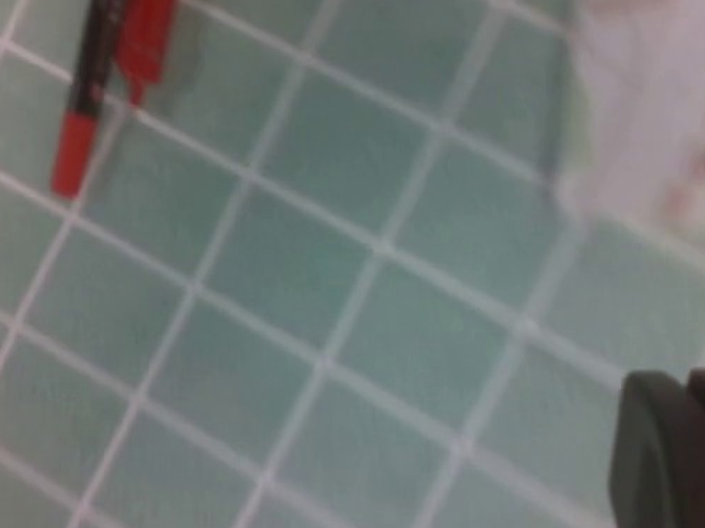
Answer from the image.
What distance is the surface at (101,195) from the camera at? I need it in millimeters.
Roughly 276 millimeters.
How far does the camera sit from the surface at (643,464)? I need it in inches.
Approximately 4.0 inches.
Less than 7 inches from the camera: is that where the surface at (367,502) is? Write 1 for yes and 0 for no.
0
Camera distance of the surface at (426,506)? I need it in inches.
The surface at (426,506) sits about 10.0 inches away.
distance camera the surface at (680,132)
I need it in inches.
Its depth is about 9.1 inches.
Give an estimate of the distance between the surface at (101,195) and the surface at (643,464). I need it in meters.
It's about 0.214 meters.
